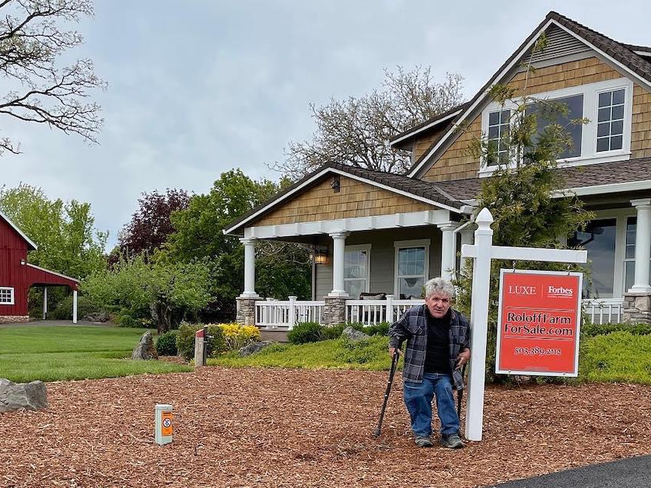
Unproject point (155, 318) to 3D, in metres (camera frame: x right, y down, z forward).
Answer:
(-6.24, 2.77, 29.08)

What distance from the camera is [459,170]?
60.9ft

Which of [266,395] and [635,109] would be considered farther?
[635,109]

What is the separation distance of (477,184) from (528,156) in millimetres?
8230

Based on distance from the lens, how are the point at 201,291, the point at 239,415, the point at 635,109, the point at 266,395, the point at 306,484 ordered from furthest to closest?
the point at 201,291 > the point at 635,109 > the point at 266,395 > the point at 239,415 > the point at 306,484

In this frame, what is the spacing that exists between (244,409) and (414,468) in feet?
9.41

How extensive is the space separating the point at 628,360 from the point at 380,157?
25.7 m

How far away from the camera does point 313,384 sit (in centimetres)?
1016

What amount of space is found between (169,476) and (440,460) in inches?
78.7

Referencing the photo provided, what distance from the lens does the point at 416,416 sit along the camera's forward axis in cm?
647

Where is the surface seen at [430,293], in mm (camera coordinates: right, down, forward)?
(866, 407, 6472)

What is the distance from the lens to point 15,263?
39399mm

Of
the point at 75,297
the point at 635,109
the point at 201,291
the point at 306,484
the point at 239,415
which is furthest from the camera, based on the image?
the point at 75,297

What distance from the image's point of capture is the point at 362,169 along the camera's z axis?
17.6 metres

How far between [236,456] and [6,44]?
19100 mm

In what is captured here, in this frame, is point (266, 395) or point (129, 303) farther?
point (129, 303)

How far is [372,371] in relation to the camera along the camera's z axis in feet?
37.3

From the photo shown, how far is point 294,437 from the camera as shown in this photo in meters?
6.68

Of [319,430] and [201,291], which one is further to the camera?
[201,291]

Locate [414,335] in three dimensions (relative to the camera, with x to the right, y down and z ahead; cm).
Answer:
(73, 76, 649)

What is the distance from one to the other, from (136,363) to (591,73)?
10.7 meters

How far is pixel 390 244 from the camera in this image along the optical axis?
19.3 meters

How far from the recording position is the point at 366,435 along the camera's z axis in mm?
6780
